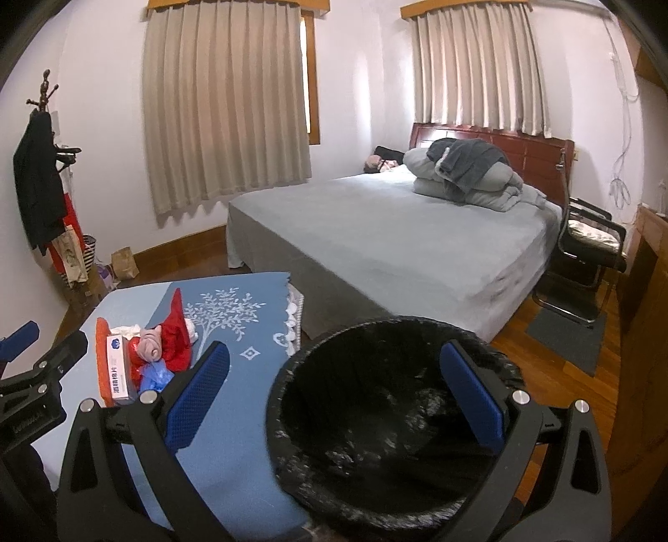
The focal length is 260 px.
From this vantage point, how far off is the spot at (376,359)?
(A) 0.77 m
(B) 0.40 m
B
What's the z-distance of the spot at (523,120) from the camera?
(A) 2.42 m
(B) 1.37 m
B
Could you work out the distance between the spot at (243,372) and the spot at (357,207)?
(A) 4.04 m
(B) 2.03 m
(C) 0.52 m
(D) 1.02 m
D
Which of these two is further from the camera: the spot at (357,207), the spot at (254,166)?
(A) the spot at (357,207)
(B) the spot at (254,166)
B
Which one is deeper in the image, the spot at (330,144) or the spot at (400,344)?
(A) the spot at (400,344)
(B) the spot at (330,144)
B
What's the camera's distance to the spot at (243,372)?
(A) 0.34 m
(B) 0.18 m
A
